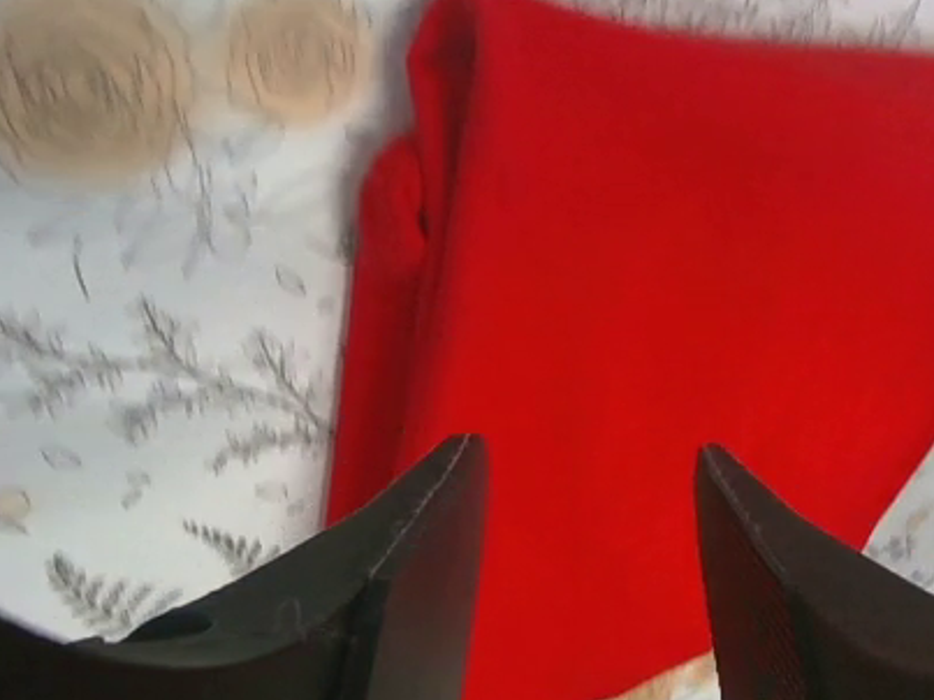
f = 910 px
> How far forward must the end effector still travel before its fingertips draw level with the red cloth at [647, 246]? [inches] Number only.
3
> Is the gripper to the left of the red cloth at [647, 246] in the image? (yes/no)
Yes
